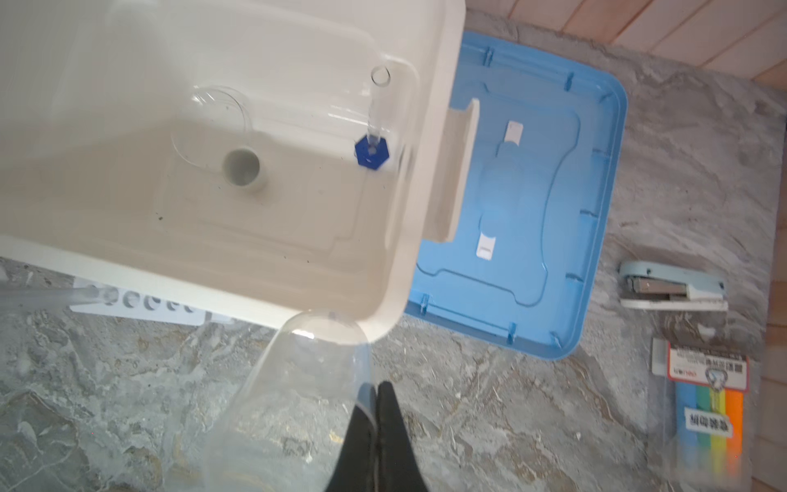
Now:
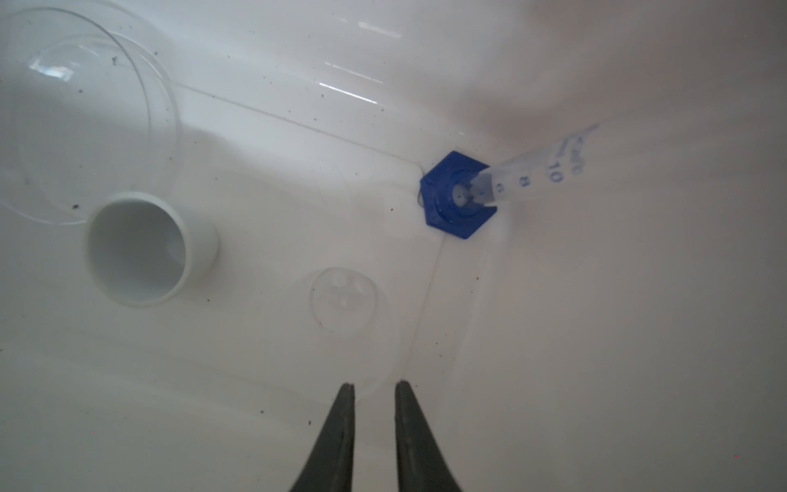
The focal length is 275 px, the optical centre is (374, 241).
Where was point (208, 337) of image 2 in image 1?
[260, 221]
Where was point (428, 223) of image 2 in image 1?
[359, 163]
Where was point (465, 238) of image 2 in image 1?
[375, 170]
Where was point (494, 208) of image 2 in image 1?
[387, 156]
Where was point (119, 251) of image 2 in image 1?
[232, 171]
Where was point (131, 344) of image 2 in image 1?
[225, 226]
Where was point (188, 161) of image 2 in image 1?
[255, 145]
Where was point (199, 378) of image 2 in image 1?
[255, 241]
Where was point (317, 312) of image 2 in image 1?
[310, 207]
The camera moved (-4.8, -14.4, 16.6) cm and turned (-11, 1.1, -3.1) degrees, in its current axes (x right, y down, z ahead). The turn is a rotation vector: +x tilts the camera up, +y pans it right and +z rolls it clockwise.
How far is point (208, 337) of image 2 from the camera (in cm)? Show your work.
In image 1: (260, 221)
Lens distortion: small
With the camera's turn undone = (260, 221) rotated by (11, -1.1, 3.1) degrees = (252, 159)
Shift in y = 159 - 337 = -178 px
Pixels from centre = 159 - 241 = -82 px
Depth = (focal length · move down - pixels from centre · move ahead) / shift = (275 · (-14.4) - (-82) · 16.6) / (-178) = (-3960 - (-1361.2)) / (-178) = -2598.8 / (-178) = 14.6 cm
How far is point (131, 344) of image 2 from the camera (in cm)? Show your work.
In image 1: (225, 226)
Lens distortion: small
With the camera's turn undone = (225, 226) rotated by (11, -1.1, 3.1) degrees = (216, 163)
Shift in y = 163 - 344 = -181 px
Pixels from centre = 163 - 241 = -78 px
Depth = (focal length · move down - pixels from centre · move ahead) / shift = (275 · (-14.4) - (-78) · 16.6) / (-181) = (-3960 - (-1294.8)) / (-181) = -2665.2 / (-181) = 14.7 cm
